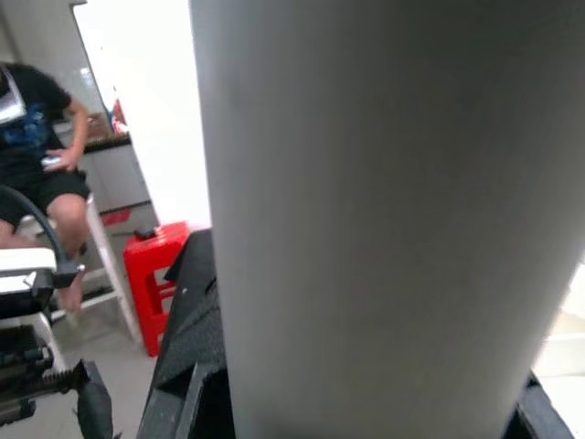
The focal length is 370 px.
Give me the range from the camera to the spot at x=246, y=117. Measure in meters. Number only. 0.047
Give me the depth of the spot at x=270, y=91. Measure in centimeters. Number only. 4.4
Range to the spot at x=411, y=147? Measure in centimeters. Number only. 4.2
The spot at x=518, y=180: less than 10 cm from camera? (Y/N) Y
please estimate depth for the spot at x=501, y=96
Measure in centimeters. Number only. 4.0
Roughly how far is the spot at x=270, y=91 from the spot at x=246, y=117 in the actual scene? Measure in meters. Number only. 0.005
